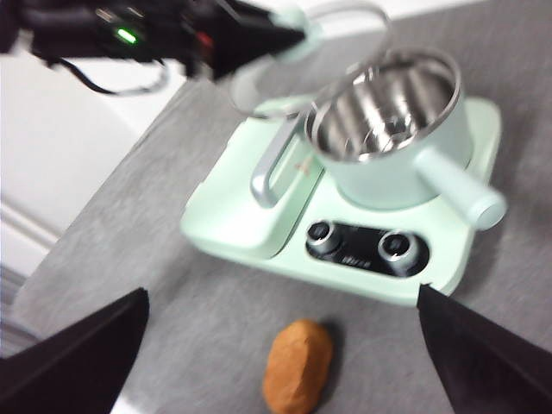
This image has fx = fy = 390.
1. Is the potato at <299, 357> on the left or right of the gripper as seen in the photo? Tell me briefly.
Measured against the claw, the potato at <299, 357> lies right.
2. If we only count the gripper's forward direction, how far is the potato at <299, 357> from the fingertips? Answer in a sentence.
The fingertips would draw even with the potato at <299, 357> after a forward move of 0.187 m.
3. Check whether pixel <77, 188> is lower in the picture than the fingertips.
No.
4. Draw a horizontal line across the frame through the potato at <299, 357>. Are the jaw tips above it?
Yes.
